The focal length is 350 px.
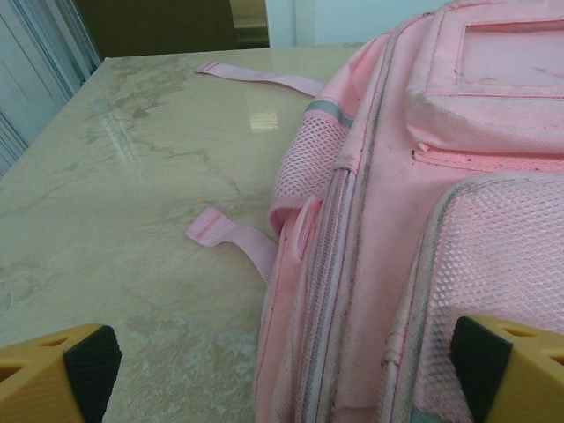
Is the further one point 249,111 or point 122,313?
point 249,111

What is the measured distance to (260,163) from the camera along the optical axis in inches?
9.88

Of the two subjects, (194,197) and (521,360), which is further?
(194,197)

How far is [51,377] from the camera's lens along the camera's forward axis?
69 mm

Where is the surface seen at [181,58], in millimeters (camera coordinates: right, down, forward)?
(-107, -168, 377)

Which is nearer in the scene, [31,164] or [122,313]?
[122,313]

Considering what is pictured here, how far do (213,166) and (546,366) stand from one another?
0.222 metres

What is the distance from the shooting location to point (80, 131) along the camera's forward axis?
0.301 m

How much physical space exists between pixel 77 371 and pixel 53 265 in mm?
158

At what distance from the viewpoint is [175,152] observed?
26.8cm

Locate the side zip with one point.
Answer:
[330, 264]

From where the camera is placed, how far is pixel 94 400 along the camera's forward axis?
0.275ft

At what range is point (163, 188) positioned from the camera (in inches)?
9.56

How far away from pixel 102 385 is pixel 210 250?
11.9 cm

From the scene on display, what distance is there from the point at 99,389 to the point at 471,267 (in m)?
0.108

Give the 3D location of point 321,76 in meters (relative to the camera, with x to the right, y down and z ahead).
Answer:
(0.040, -0.129, 0.328)

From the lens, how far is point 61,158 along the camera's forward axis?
0.914 ft

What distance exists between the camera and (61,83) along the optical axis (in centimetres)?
36.6
